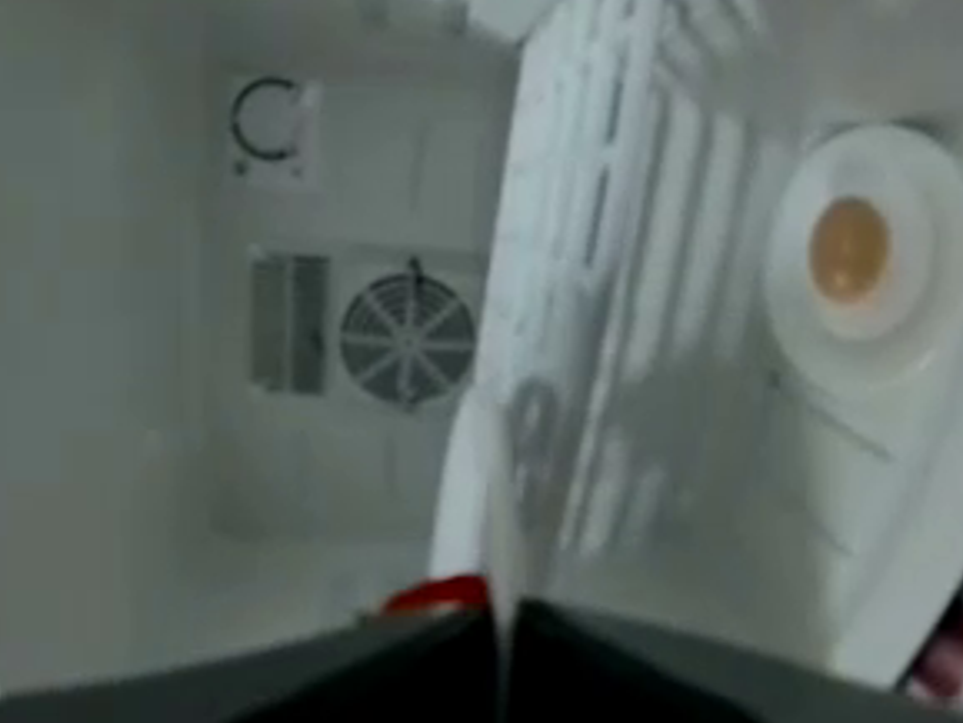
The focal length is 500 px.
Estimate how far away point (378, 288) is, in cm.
28.2
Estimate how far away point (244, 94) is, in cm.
23.9
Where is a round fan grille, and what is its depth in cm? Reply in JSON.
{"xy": [408, 338], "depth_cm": 29.1}
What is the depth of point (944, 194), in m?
0.188
